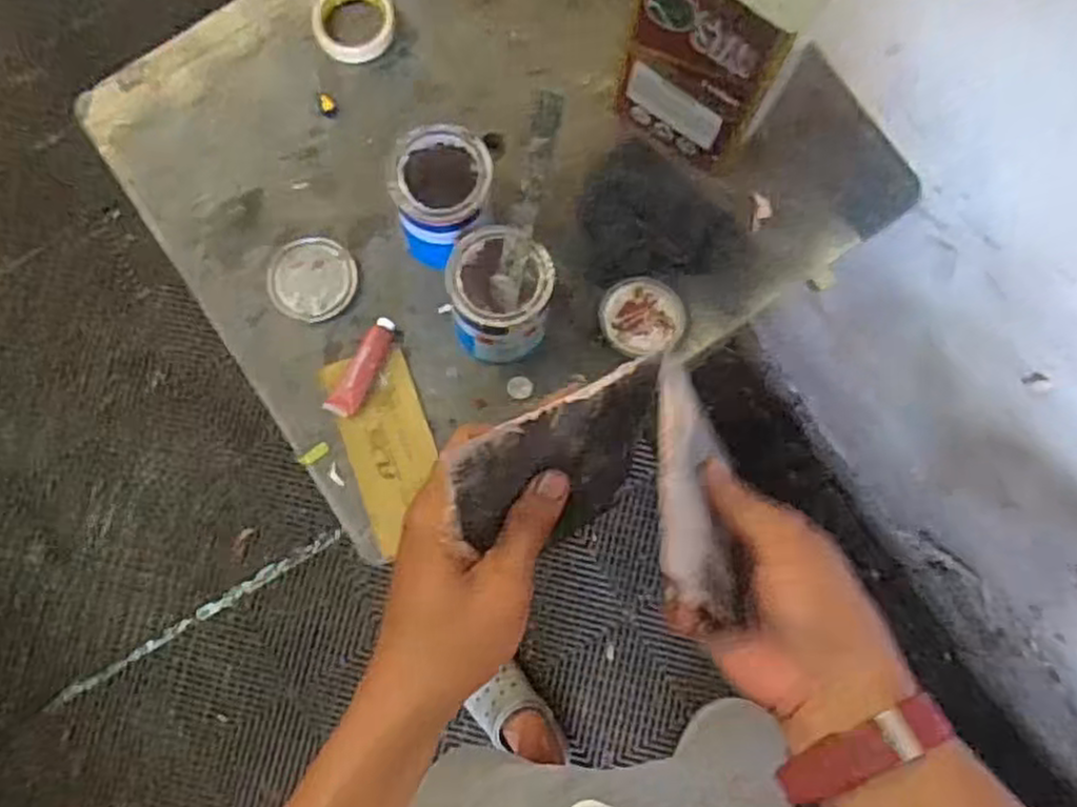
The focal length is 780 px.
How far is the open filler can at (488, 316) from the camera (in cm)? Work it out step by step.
Edge pixels: (500, 224), (500, 364)
Actual size ~ 14.9 cm
Size in pixels = 364 - 224 = 140 px
Depth = focal length * actual size / size in pixels = 780 * 14.9 / 140 = 83.0 cm
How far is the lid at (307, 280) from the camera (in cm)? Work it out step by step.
Edge pixels: (265, 280), (359, 280)
Actual size ~ 10.8 cm
Size in pixels = 359 - 265 = 94 px
Depth = focal length * actual size / size in pixels = 780 * 10.8 / 94 = 89.6 cm
